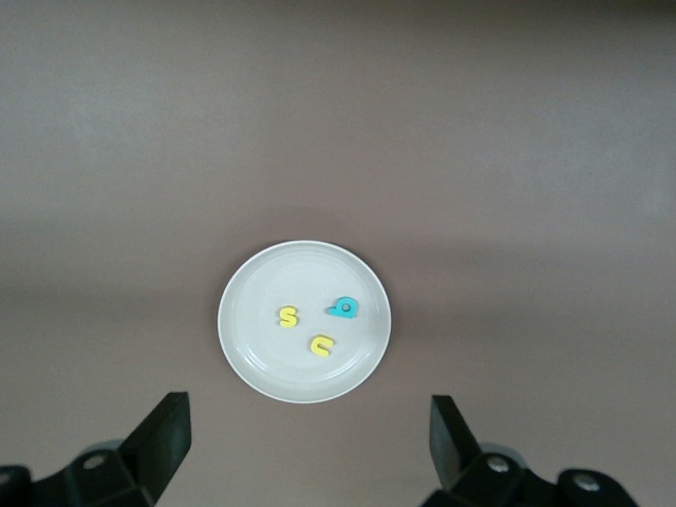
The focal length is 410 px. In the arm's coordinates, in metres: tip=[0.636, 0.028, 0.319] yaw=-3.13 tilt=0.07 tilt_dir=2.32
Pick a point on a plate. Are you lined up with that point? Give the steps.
Plate: pixel (303, 311)
Where the gripper would land: (315, 261)
Gap right in the image ≈ -0.015 m
Gap up in the image ≈ -0.061 m
Image right, in the arm's axes = (cos(yaw), sin(yaw)) = (cos(-3.13), sin(-3.13)) = (-1.000, -0.012)
Image up, in the arm's axes = (-sin(yaw), cos(yaw)) = (0.012, -1.000)
Move = gap right × image right + gap up × image up = -0.015 × (-1.000, -0.012) + (-0.061) × (0.012, -1.000) = (0.014, 0.061) m
Target = tip + move = (0.636, 0.028) + (0.014, 0.061) = (0.650, 0.089) m
Length of the move = √(0.014² + 0.061²) = 0.063 m
Lined up (within 0.02 m)? 0.063 ≥ 0.02, so no
